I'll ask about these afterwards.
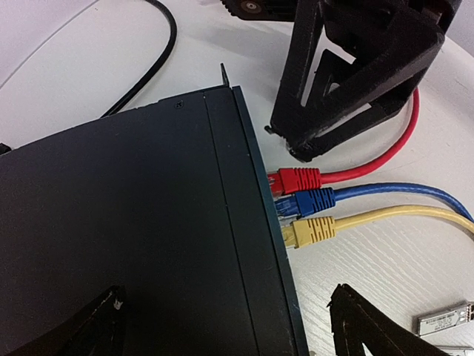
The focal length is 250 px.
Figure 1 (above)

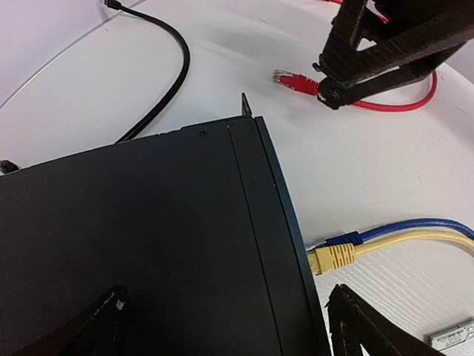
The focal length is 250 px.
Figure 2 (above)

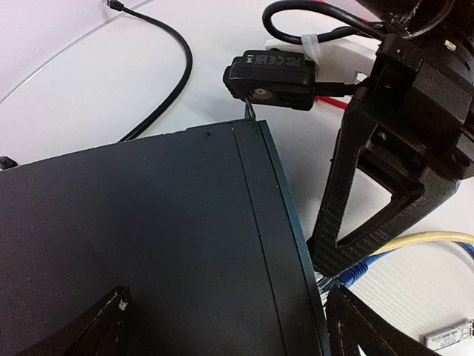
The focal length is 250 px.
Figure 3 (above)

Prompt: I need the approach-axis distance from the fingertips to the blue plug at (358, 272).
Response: 3 cm

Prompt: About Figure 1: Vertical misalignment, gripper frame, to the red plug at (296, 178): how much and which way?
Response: 3 cm up

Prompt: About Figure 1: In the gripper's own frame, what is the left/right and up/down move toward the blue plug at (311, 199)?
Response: 4 cm right / 2 cm up

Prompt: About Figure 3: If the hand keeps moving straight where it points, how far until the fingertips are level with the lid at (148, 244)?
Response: 2 cm

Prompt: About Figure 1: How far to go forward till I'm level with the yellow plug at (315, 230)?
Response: 3 cm

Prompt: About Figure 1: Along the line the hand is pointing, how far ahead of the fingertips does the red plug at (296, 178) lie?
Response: 5 cm

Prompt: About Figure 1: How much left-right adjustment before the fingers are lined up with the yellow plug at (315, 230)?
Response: 4 cm right

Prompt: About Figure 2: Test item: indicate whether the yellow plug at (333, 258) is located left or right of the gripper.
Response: right

